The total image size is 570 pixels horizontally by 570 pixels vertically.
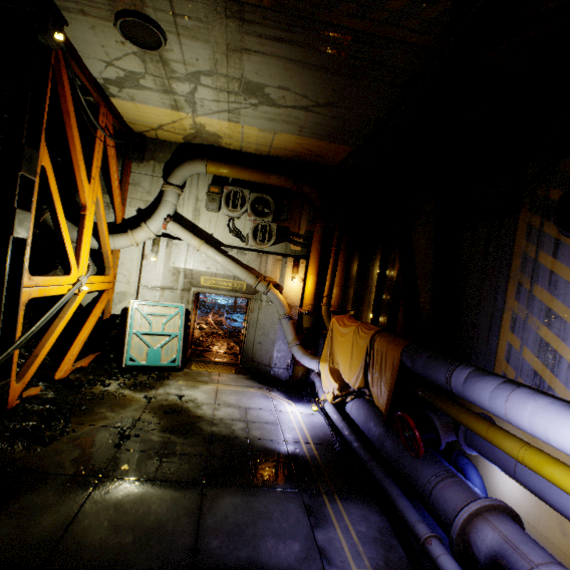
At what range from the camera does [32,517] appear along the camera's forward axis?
3676 millimetres

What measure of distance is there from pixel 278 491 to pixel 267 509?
457 millimetres

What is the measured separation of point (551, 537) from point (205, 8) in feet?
28.9

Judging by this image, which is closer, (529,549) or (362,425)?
(529,549)

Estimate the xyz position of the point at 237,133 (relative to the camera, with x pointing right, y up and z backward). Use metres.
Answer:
(-1.37, 4.26, -9.05)

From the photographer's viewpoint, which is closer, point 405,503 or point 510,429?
point 405,503

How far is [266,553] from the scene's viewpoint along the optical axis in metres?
3.77

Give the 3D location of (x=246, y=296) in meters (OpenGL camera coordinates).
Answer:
(-1.36, -0.41, -11.02)

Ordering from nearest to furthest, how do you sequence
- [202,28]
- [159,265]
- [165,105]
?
[202,28], [165,105], [159,265]

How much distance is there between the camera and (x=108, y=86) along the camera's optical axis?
7406 mm

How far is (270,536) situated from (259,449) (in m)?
2.06

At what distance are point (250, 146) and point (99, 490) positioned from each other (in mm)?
9055

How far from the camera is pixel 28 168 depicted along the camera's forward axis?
5194 mm

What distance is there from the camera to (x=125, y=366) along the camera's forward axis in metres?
8.97

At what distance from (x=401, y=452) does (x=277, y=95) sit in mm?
7402

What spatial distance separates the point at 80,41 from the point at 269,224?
6.05 metres

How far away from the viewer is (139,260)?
1018cm

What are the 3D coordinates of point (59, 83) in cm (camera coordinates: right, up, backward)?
(-431, 384, -598)

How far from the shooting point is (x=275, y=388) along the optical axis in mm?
9621

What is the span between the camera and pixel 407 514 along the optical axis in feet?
14.8

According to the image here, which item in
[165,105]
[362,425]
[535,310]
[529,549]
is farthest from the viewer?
[165,105]

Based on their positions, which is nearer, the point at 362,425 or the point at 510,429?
the point at 510,429

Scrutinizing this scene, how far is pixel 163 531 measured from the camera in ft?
12.5
